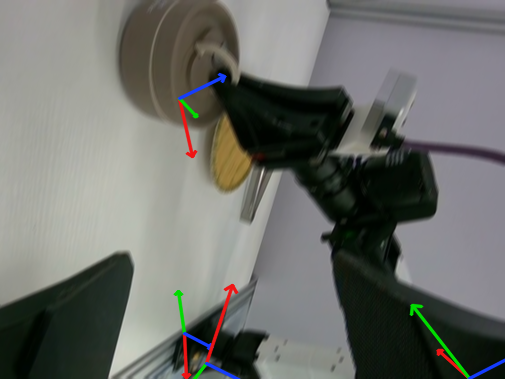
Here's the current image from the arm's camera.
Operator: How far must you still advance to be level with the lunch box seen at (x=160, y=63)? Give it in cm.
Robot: That'd be 20.4 cm.
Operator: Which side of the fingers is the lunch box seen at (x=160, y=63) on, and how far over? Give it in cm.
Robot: It's 5.9 cm left.
